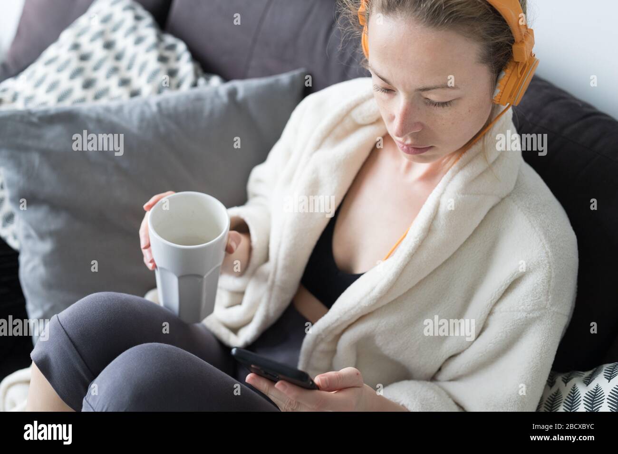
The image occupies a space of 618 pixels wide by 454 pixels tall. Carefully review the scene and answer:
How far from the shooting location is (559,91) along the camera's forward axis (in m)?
1.18

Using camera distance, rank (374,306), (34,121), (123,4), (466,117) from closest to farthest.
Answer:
1. (466,117)
2. (374,306)
3. (34,121)
4. (123,4)

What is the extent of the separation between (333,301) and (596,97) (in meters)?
0.68

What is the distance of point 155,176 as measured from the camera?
133cm

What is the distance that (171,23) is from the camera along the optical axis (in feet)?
5.40

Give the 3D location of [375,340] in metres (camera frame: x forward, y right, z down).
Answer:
(1.10, 0.12, 0.21)

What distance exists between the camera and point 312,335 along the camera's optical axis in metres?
1.14

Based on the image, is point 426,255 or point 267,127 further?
point 267,127

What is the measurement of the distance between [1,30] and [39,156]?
131 cm

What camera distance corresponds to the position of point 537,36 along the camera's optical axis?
4.20 feet

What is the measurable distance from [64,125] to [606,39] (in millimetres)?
1126

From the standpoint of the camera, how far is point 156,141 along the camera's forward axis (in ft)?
4.39

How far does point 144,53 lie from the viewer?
1538 millimetres

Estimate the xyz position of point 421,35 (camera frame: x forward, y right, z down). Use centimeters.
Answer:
(83, 16, -27)

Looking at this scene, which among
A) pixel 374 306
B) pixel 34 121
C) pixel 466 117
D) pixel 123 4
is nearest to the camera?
pixel 466 117

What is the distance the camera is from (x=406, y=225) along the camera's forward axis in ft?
3.60

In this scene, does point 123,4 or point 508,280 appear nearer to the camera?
point 508,280

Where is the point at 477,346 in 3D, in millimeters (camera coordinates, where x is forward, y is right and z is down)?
(1013, 288, 203)

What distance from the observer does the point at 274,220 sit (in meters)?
1.24

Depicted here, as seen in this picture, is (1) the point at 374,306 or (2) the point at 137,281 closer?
(1) the point at 374,306

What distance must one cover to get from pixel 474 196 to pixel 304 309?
17.0 inches

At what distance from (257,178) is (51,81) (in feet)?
1.99
